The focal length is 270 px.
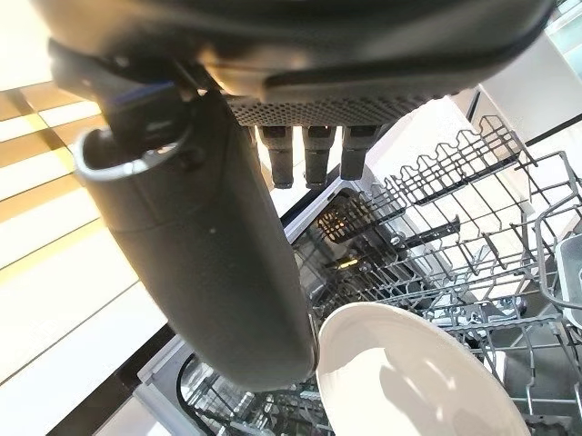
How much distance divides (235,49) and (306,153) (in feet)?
0.42

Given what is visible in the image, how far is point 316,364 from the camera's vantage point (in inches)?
3.89

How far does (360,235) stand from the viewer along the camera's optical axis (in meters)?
0.62

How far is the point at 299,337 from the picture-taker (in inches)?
3.06

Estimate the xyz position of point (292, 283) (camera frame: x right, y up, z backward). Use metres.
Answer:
(0.001, -0.015, -0.073)

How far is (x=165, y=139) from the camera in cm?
5.0

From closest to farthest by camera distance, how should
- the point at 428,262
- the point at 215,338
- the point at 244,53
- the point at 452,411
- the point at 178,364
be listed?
the point at 244,53 < the point at 215,338 < the point at 452,411 < the point at 178,364 < the point at 428,262

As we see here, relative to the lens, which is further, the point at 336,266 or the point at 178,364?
the point at 336,266

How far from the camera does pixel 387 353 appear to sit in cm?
25.8

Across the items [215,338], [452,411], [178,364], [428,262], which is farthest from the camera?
[428,262]

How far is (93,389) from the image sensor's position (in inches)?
9.07

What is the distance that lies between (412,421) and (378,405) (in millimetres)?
33

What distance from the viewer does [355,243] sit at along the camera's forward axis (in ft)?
2.08

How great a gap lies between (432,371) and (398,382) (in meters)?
0.04

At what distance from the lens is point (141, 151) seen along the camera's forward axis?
51 mm

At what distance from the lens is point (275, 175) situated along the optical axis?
17.1 cm

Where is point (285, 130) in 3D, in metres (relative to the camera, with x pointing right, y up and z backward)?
(-0.001, 0.045, -0.128)

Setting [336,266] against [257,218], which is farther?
[336,266]

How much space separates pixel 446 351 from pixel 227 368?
0.20 meters

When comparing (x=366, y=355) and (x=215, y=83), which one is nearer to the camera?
(x=215, y=83)

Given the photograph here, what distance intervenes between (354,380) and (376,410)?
3.3 cm

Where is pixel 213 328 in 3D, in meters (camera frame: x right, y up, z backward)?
(-0.018, -0.025, -0.066)

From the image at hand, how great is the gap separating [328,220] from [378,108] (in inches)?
22.76
